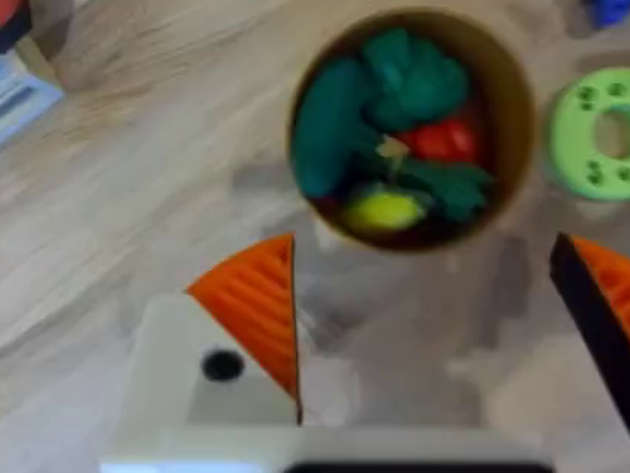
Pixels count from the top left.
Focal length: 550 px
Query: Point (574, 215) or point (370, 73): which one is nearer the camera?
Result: point (370, 73)
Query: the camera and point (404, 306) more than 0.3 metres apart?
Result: yes
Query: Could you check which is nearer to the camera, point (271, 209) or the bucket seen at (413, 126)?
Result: the bucket seen at (413, 126)
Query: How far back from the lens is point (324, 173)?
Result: roughly 0.310 metres
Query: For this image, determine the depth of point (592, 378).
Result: roughly 0.397 metres
